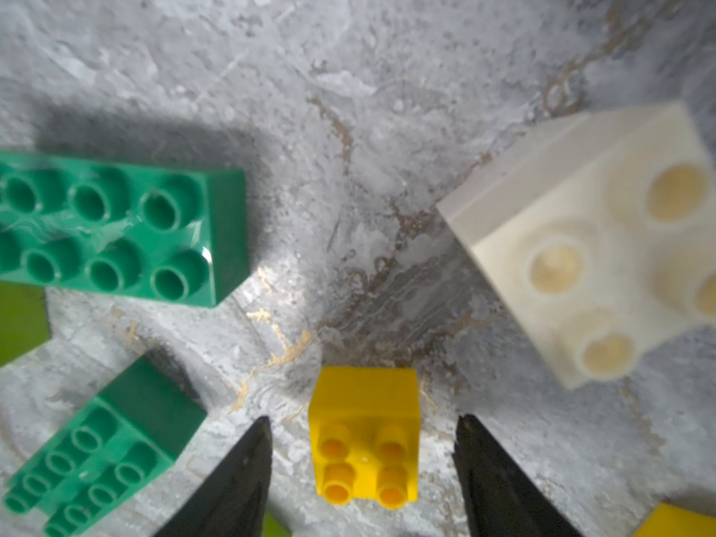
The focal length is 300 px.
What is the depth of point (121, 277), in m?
0.070
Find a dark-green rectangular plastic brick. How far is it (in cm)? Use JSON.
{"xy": [129, 230], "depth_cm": 7.1}
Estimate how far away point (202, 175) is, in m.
0.066
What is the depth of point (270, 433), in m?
0.094
